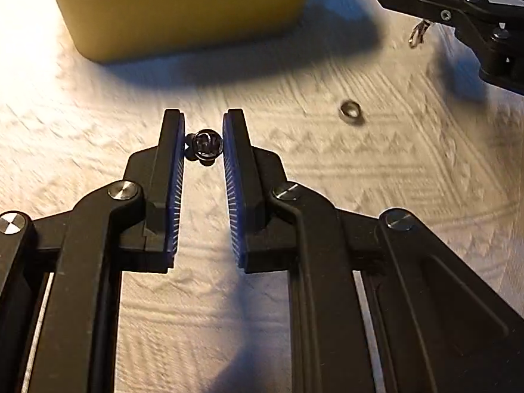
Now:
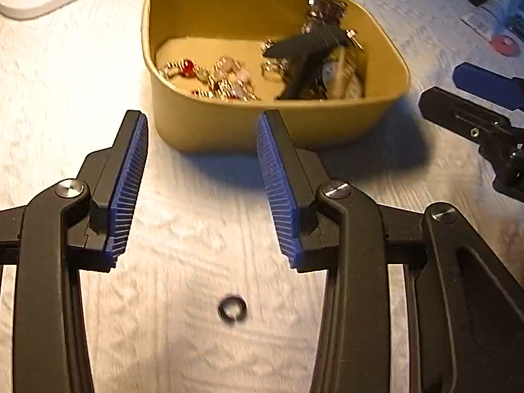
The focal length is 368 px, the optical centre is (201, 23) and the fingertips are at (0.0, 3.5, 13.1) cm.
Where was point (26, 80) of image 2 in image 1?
out of view
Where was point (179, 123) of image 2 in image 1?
[90, 30]
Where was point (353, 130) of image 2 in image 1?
[277, 10]
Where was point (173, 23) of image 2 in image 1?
out of view
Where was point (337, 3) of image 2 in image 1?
out of view
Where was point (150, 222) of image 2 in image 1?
[68, 134]
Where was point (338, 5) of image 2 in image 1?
out of view
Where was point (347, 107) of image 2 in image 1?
out of view
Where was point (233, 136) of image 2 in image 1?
[148, 35]
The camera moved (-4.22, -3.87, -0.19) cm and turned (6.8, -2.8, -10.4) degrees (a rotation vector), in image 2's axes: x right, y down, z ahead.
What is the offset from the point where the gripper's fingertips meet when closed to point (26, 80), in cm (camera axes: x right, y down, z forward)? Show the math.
Same point in image 1: out of view, so can't triangulate
Depth ≈ 22.6 cm
Right of the camera ≈ -11.8 cm
Down from the camera ≈ 3.8 cm
From the fingertips = (right, down, depth) - fingertips = (-11.8, 3.8, 22.6) - (0.0, 3.5, 13.1) = (-11.8, 0.3, 9.5) cm
Would closing now pinch that exact spot? no
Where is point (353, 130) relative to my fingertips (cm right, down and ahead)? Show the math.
Same point in image 1: (277, 10)
Lens distortion: too large to triangulate
Depth ≈ 20.3 cm
Right of the camera ≈ 9.2 cm
Down from the camera ≈ 6.5 cm
From the fingertips = (right, down, depth) - fingertips = (9.2, 6.5, 20.3) - (0.0, 3.5, 13.1) = (9.2, 3.0, 7.2) cm
Would closing now pinch that exact spot? no
